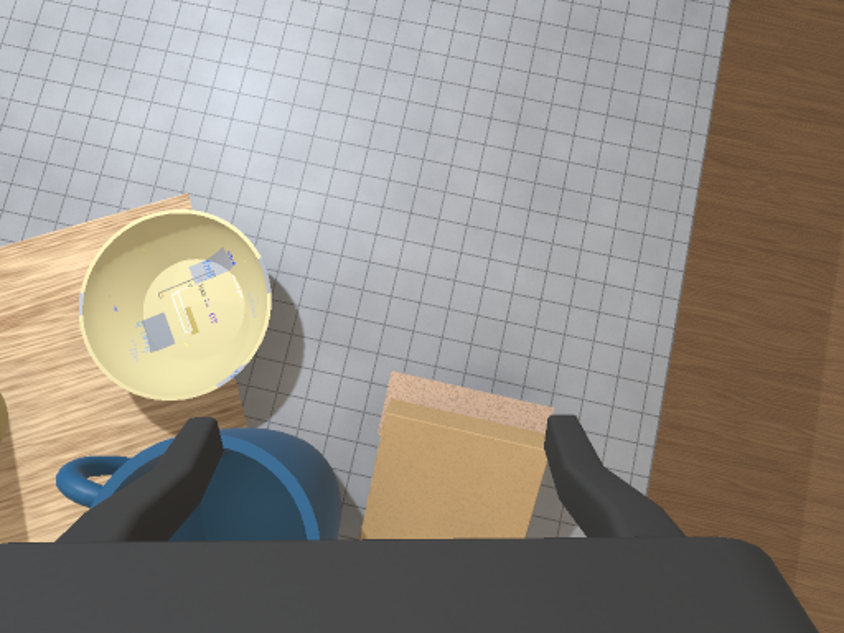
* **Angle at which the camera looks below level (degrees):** 83
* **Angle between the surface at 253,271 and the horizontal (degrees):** 51
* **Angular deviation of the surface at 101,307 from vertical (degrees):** 37
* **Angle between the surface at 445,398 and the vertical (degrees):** 90
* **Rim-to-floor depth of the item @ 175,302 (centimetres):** 2.4
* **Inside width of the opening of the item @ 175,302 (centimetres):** 9.8
